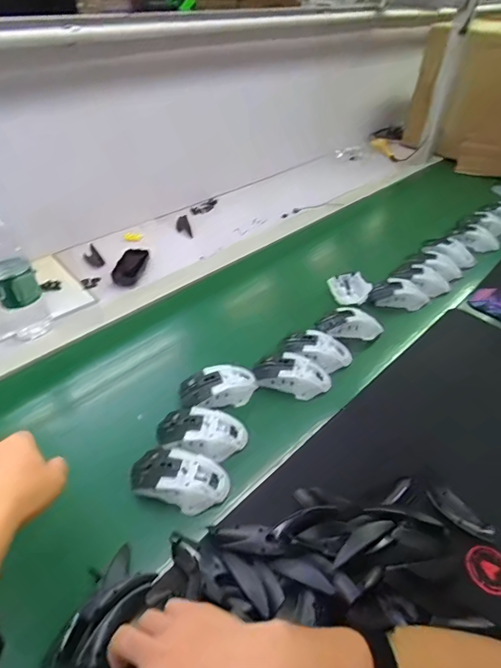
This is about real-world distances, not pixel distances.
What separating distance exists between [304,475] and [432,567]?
0.332 meters

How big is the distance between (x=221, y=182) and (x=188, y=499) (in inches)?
67.77

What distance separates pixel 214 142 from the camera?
5.942 ft

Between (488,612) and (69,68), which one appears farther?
(69,68)

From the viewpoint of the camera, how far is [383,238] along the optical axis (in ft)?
5.581

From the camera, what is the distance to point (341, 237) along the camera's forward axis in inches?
72.82

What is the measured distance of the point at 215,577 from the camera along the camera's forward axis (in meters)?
0.417

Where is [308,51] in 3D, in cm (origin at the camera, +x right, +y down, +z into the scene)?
(19.5, -94.2, 137.3)

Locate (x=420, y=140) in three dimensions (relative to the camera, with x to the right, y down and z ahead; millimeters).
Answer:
(562, -642, 1362)

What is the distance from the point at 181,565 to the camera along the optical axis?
1.409 ft

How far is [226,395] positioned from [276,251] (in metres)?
1.647

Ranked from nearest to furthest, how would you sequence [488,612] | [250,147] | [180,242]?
[488,612] → [180,242] → [250,147]

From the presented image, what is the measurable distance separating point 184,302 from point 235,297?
0.315m

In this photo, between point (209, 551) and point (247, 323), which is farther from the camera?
point (247, 323)

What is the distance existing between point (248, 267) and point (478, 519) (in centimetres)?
194.2

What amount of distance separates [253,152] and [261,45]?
15.59 inches

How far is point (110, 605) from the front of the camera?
0.384 meters

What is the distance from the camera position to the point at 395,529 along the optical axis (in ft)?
1.435

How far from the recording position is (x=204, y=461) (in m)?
0.510

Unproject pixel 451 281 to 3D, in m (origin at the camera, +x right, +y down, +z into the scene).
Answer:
(0.433, -0.114, 0.887)

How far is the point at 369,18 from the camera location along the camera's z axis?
3.758 ft

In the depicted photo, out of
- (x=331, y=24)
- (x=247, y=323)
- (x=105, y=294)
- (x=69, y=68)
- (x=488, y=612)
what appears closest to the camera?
(x=488, y=612)
